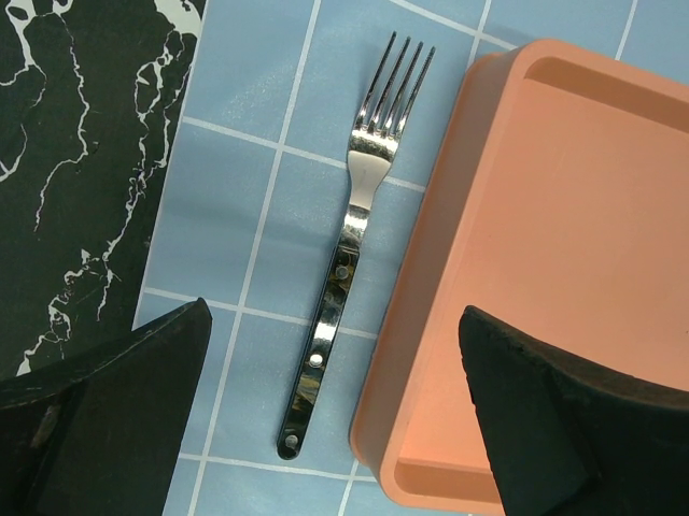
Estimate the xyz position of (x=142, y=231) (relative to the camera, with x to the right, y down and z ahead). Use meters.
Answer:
(-0.090, -0.014, 0.195)

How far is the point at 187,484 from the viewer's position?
0.217m

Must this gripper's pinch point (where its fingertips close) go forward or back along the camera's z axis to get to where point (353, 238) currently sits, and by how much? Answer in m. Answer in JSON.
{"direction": "forward", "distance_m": 0.058}

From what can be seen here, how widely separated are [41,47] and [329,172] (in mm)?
134

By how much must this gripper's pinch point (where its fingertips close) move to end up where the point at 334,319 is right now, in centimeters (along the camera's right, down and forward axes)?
(0.1, 1.0, 5.8)

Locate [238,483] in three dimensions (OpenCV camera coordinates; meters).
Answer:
(-0.052, 0.118, 0.222)

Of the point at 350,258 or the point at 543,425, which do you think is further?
the point at 350,258

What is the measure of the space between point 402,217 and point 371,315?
0.053 metres

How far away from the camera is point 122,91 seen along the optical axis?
7.28 inches

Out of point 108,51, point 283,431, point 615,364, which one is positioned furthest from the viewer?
point 615,364

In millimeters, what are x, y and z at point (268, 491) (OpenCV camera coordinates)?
(-37, 125, 226)

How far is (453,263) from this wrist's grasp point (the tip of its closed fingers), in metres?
0.068

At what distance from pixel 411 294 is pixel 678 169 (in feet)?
0.537

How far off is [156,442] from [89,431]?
33 millimetres

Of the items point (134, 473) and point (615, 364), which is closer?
point (134, 473)

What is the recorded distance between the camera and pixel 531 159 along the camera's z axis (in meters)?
0.210

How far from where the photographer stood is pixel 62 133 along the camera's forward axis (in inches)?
7.21

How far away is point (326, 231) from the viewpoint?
0.211 meters

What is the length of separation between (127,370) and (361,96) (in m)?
0.163

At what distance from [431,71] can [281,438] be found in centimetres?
20.0

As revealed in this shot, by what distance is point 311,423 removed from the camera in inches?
8.85

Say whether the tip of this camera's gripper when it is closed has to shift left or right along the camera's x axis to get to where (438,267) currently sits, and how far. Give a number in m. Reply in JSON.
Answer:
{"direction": "right", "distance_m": 0.048}

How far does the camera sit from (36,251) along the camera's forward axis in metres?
0.188

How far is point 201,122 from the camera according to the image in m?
0.193

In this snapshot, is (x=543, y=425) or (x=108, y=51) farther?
(x=108, y=51)

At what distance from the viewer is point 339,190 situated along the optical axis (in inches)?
8.22

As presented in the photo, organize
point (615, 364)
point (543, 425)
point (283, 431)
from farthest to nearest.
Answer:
point (615, 364)
point (283, 431)
point (543, 425)
